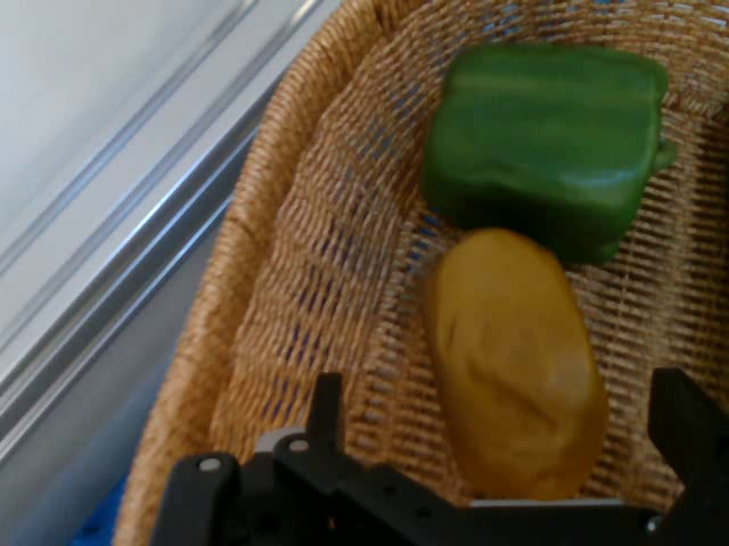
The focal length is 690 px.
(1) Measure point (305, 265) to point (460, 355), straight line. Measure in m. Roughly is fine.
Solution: Close to 0.08 m.
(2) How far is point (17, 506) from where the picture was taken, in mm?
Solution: Close to 405 mm.
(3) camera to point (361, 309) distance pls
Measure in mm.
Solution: Somewhere near 275 mm.
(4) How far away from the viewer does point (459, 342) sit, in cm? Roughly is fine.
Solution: Looks like 22 cm.
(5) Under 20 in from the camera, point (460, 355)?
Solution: yes
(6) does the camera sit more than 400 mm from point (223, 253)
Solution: no
